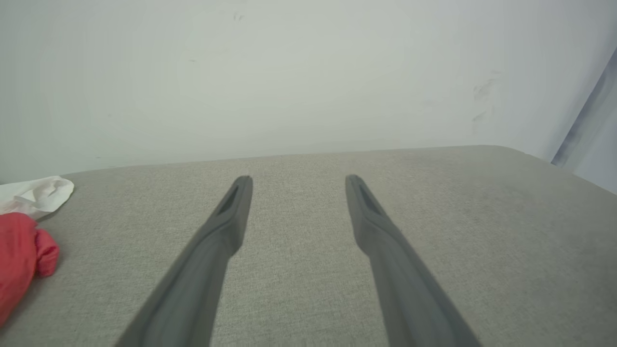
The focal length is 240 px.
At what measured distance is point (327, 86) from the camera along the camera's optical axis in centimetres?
60.4

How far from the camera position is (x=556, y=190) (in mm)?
395

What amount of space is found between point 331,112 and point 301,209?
0.40 m

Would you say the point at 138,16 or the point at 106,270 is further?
the point at 138,16

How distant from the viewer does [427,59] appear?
0.63 m

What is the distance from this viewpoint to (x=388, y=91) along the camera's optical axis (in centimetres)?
64.8

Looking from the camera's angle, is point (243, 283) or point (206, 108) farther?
point (206, 108)

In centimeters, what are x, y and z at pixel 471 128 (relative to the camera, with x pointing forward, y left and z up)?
(76.8, -55.1, 12.5)

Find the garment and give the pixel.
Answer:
(19,250)

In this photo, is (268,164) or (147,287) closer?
(147,287)

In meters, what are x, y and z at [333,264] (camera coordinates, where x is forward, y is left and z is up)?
(0.238, -0.028, -0.100)

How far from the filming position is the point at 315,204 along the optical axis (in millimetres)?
321

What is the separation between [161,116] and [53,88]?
0.22 meters

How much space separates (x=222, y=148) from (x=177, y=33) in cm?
27.3

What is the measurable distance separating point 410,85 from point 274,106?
1.258 ft

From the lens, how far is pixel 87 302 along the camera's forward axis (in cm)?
19.1

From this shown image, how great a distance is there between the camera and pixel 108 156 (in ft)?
1.89

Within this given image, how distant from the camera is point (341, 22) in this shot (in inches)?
21.38
